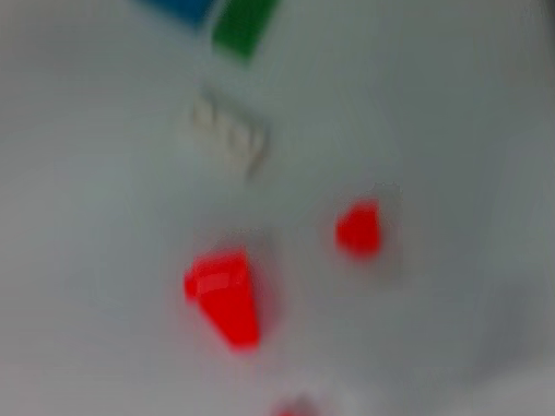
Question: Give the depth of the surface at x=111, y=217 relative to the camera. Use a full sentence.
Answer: The estimated depth of the surface at x=111, y=217 from the camera is 24.6 centimetres.

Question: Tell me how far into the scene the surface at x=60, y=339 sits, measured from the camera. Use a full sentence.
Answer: Seen from the camera, the surface at x=60, y=339 lies at a depth of 23.9 centimetres.

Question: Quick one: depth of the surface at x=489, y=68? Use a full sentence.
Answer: The camera is separated from the surface at x=489, y=68 by 25.9 centimetres.

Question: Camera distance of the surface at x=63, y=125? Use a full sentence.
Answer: Looking through the camera, the surface at x=63, y=125 is about 25.1 centimetres away.

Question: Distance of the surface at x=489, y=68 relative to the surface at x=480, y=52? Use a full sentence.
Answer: The straight-line distance between the surface at x=480, y=52 and the surface at x=489, y=68 is 0.7 centimetres.

